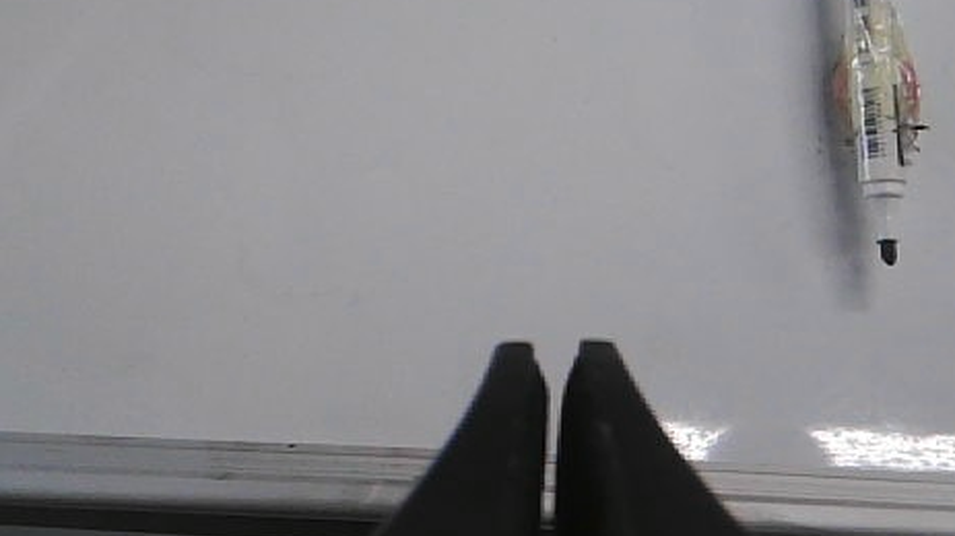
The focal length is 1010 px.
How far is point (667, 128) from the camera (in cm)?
35.3
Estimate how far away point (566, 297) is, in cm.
33.2
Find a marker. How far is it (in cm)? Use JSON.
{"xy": [875, 73], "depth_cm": 33.5}
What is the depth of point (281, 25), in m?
0.363
